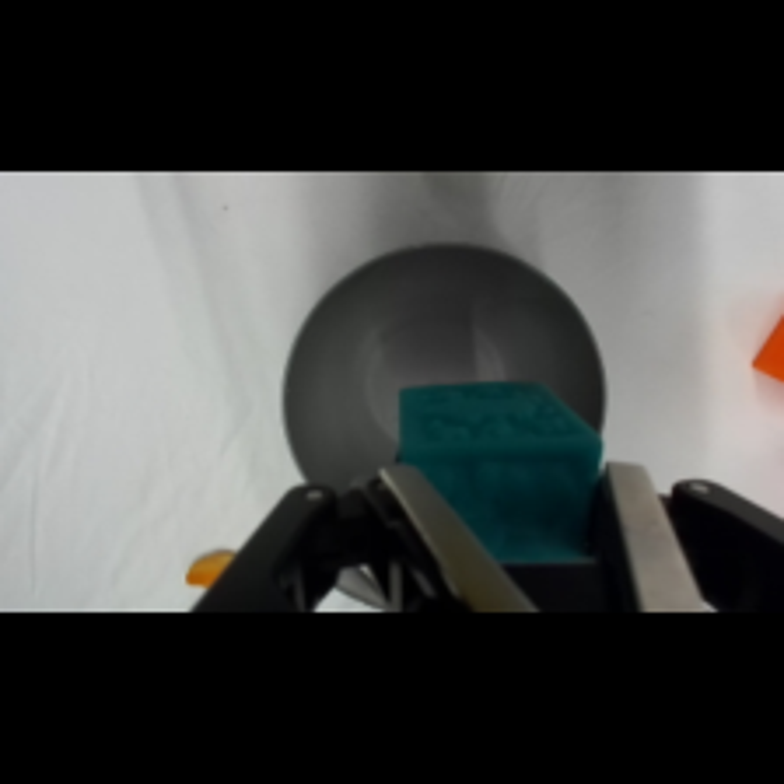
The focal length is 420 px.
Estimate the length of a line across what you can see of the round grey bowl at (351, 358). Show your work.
Actual size ≈ 16.4 cm
Opposite edges: (283, 392), (582, 319)
Size in pixels = √((582 - 283)² + (392 - 319)²) = 308 px
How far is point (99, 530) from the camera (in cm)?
32.4
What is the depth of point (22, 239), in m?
0.28
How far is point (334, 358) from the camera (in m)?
0.26
